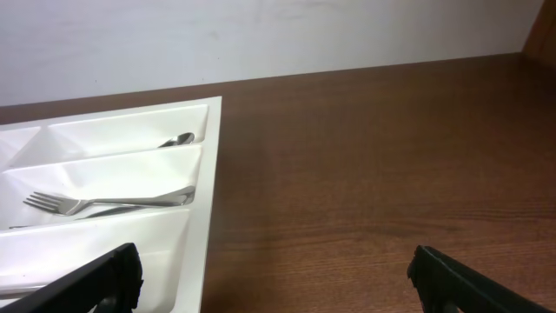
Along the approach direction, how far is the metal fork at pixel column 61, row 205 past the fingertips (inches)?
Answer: The metal fork at pixel column 61, row 205: 8.3 inches.
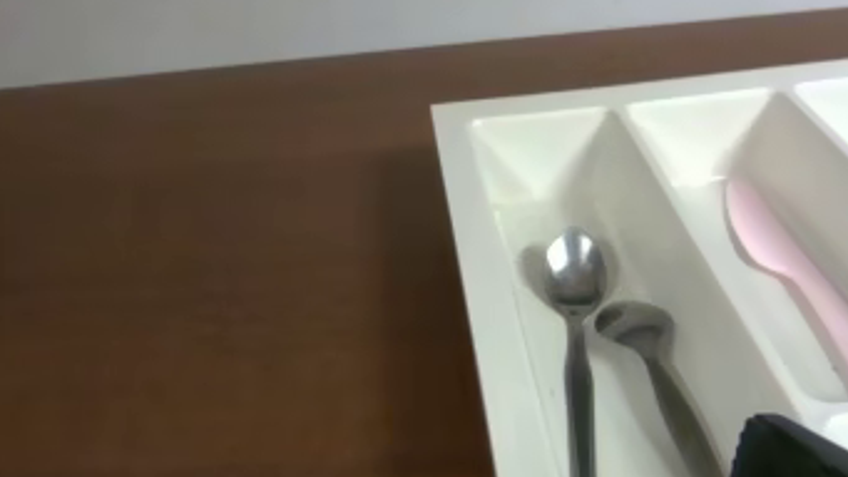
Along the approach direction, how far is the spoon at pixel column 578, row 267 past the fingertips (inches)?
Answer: The spoon at pixel column 578, row 267: 9.2 inches.
